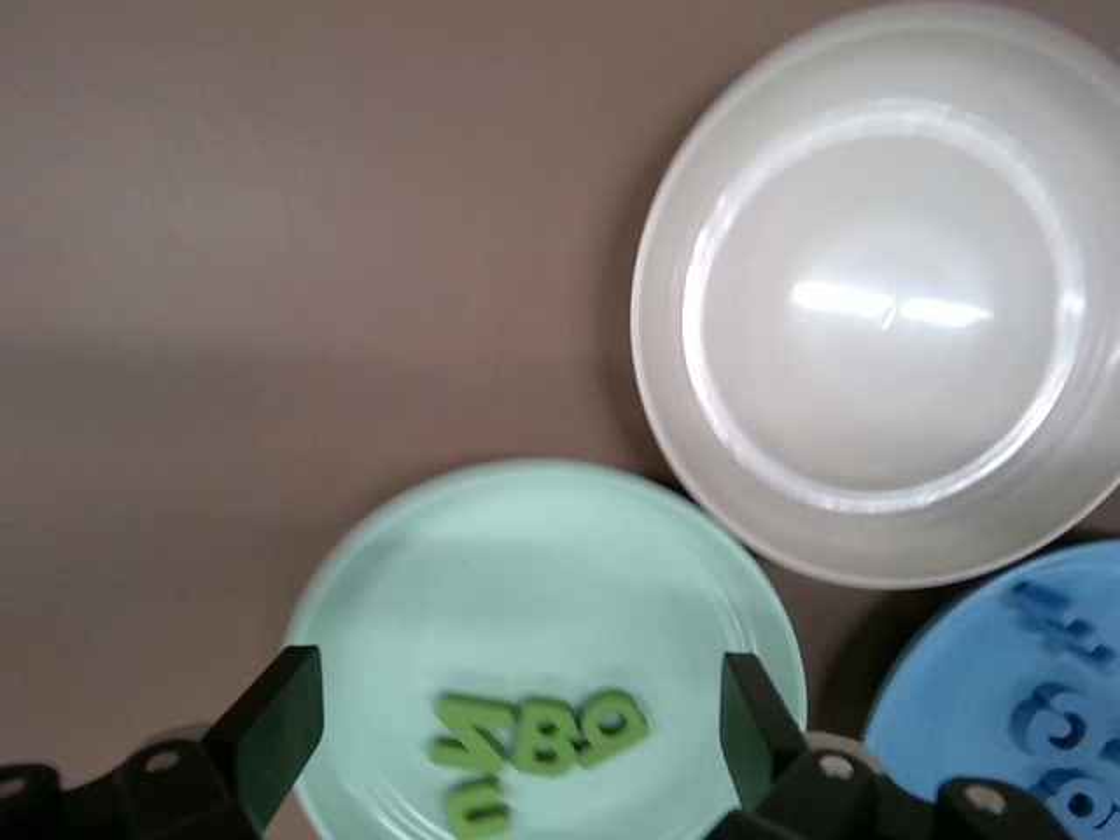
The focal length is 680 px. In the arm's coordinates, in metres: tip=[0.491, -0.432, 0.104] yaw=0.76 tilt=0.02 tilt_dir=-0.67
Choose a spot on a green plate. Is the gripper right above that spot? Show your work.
Green plate: at (531, 590)
Where the gripper would land: (538, 557)
Gap right in the image ≈ -0.004 m
Gap up in the image ≈ -0.014 m
Image right, in the arm's axes = (cos(yaw), sin(yaw)) = (cos(0.76), sin(0.76)) = (0.725, 0.689)
Image up, in the arm's axes = (-sin(yaw), cos(yaw)) = (-0.689, 0.725)
Move = gap right · image right + gap up · image up = -0.004 · (0.725, 0.689) + (-0.014) · (-0.689, 0.725) = (0.007, -0.013) m
Target = tip + move = (0.491, -0.432) + (0.007, -0.013) = (0.498, -0.445) m
Distance to move = √(0.007² + (-0.013)²) = 0.015 m
Lined up (within 0.02 m)? 0.015 < 0.02, so yes
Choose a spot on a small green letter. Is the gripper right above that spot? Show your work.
Small green letter: at (613, 721)
Where the gripper would land: (538, 557)
Gap right in the image ≈ 0.029 m
Gap up in the image ≈ -0.070 m
Image right, in the arm's axes = (cos(yaw), sin(yaw)) = (cos(0.76), sin(0.76)) = (0.725, 0.689)
Image up, in the arm's axes = (-sin(yaw), cos(yaw)) = (-0.689, 0.725)
Move = gap right · image right + gap up · image up = 0.029 · (0.725, 0.689) + (-0.070) · (-0.689, 0.725) = (0.069, -0.031) m
Target = tip + move = (0.491, -0.432) + (0.069, -0.031) = (0.560, -0.463) m
Distance to move = √(0.069² + (-0.031)²) = 0.076 m
Lined up (within 0.02 m)? 0.076 ≥ 0.02, so no
